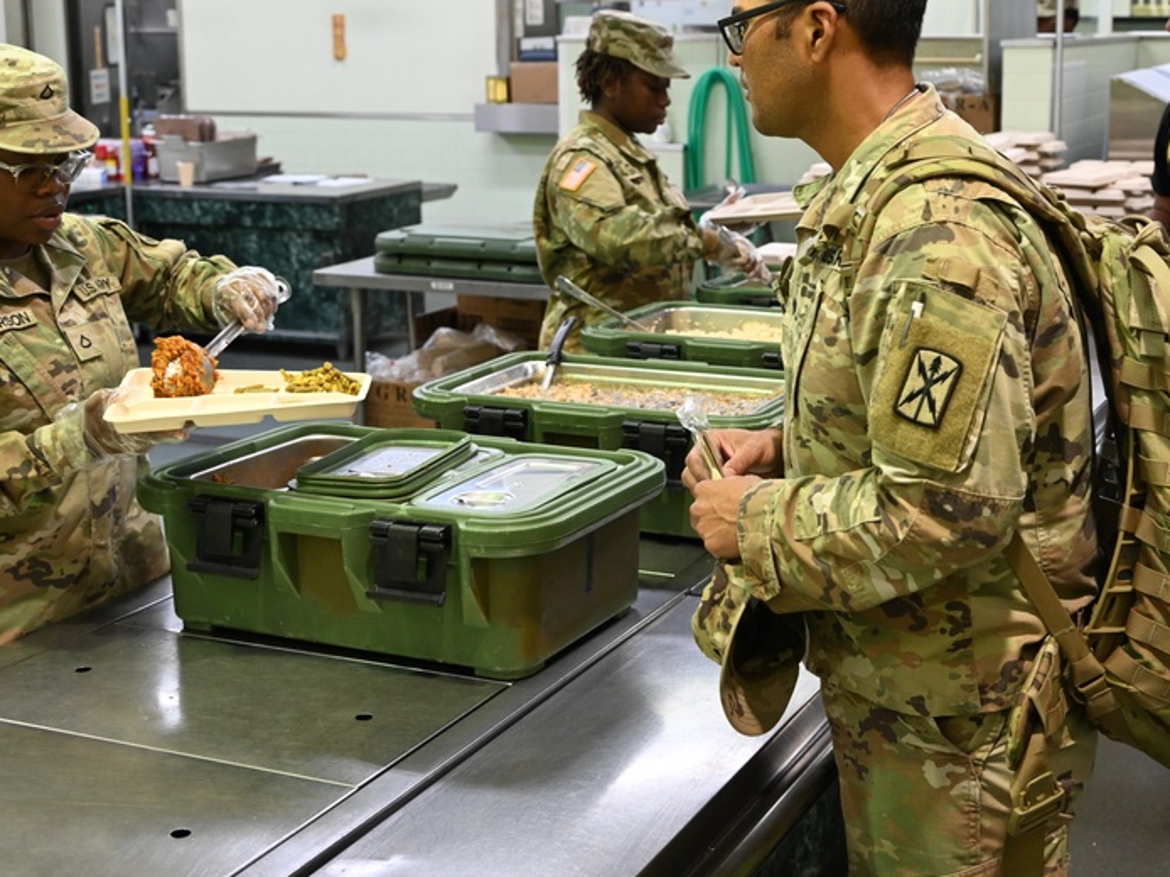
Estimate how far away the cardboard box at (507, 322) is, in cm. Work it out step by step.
Edge pixels: (456, 307), (544, 313)
Actual size ≈ 34.4 cm
Size in pixels = √((544 − 456)² + (313 − 307)²) = 88 px
Focal length ≈ 1570 px
Depth = focal length × actual size ÷ size in pixels = 1570 × 34.4 ÷ 88 = 613.7 cm
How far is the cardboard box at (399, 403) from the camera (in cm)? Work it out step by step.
Edge pixels: (363, 422), (433, 422)
Actual size ≈ 23.5 cm
Size in pixels = 433 − 363 = 70 px
Depth = focal length × actual size ÷ size in pixels = 1570 × 23.5 ÷ 70 = 527.1 cm
